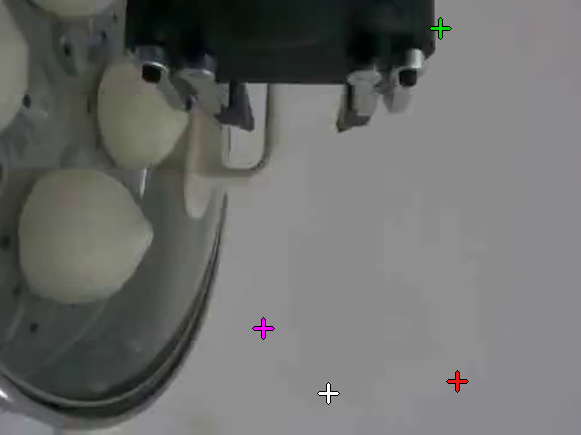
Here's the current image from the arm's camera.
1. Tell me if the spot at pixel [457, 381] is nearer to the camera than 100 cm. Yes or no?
yes
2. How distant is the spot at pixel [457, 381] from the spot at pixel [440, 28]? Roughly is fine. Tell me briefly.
Estimated: 46 cm.
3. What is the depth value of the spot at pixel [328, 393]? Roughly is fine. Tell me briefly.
Roughly 49 cm.
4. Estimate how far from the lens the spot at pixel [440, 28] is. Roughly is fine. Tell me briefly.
I'd estimate 51 cm.
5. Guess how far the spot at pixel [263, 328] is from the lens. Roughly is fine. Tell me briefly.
Approximately 50 cm.
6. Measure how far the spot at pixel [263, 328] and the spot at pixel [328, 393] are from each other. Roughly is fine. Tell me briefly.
Around 12 cm.
